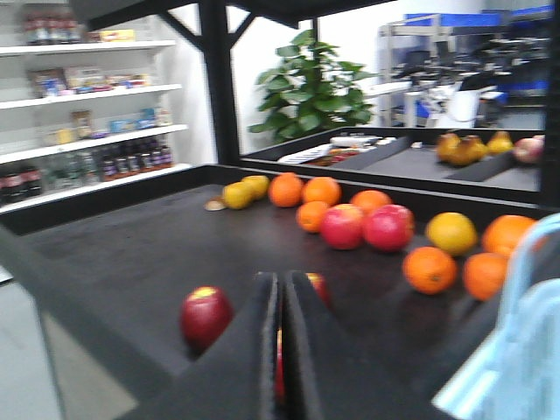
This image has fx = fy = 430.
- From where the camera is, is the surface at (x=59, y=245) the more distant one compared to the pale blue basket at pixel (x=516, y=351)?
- yes
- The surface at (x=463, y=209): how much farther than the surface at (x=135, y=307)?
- 7.0 inches
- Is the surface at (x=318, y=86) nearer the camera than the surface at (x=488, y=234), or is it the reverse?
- the surface at (x=488, y=234)
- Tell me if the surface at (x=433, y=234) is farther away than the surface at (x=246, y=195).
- no
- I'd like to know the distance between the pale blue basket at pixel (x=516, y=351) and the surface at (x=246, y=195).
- 37.0 inches
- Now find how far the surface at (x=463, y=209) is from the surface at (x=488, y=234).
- 6.8 inches
